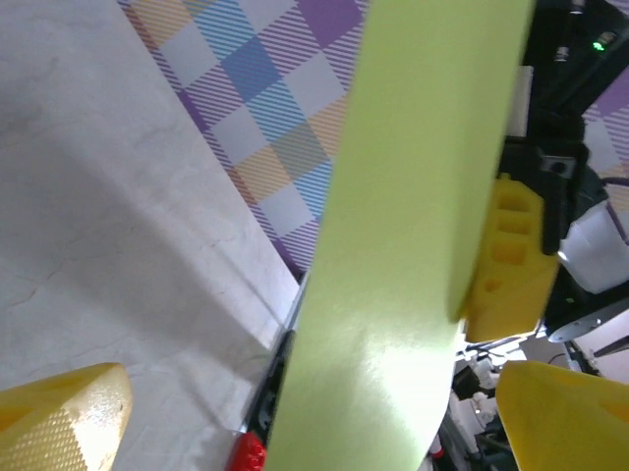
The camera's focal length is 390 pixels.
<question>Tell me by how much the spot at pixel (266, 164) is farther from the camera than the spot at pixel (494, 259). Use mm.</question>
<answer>It's 643 millimeters deeper.</answer>
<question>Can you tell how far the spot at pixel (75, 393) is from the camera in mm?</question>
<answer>About 74 millimeters from the camera.</answer>
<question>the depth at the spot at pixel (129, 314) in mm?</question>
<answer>366 millimeters or so.</answer>
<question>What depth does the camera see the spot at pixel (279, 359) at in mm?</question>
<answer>Looks like 549 millimeters.</answer>
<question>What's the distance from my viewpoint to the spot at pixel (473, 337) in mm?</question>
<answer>Close to 128 millimeters.</answer>
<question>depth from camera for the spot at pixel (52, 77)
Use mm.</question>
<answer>425 millimeters from the camera.</answer>
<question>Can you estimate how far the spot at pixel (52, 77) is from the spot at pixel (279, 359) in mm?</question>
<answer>approx 447 millimeters</answer>
